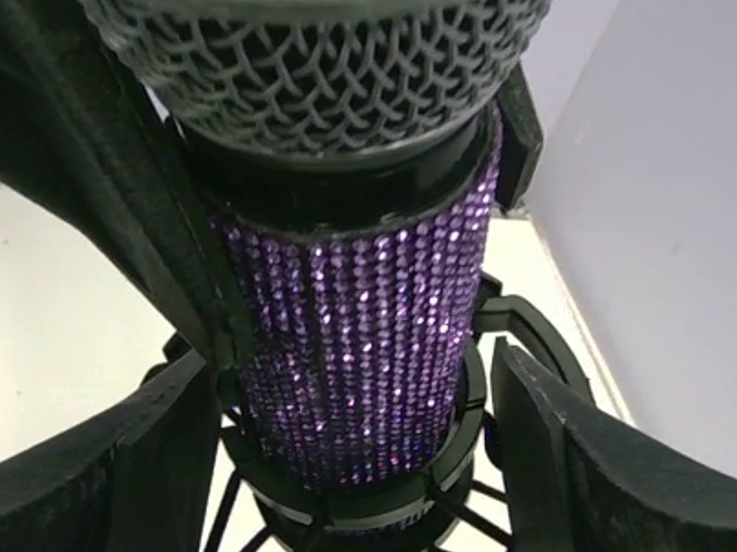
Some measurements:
How far does the spot at (x=271, y=463) sit from the spot at (x=573, y=26)? (in centimeters) Tell me briefly.
Taking depth into account, the spot at (x=573, y=26) and the spot at (x=271, y=463) are 62.4 centimeters apart.

How far does the spot at (x=459, y=339) sit from the spot at (x=639, y=130)? (in centimeters) Tell me briefly.
Taking depth into account, the spot at (x=639, y=130) and the spot at (x=459, y=339) are 56.8 centimeters apart.

How far does the spot at (x=728, y=492) sit from the spot at (x=121, y=496)? (in centimeters) Tell me briefly.
Taking depth into account, the spot at (x=121, y=496) and the spot at (x=728, y=492) are 7.0 centimeters apart.

